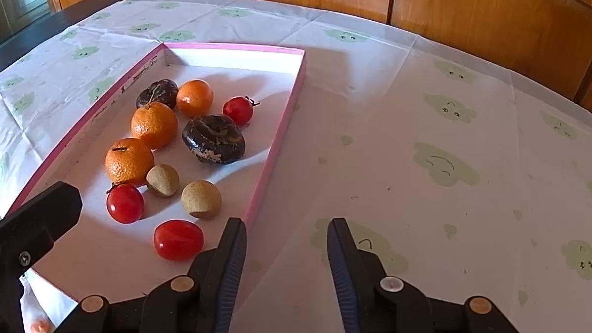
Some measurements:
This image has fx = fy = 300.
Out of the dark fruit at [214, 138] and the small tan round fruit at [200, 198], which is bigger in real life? The dark fruit
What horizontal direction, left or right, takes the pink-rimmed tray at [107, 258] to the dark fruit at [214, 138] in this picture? Right
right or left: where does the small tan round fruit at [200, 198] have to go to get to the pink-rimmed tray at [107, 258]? Left
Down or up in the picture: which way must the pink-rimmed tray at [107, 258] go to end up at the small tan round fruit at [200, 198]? Up
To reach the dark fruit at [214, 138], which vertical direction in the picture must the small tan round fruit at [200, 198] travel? Up
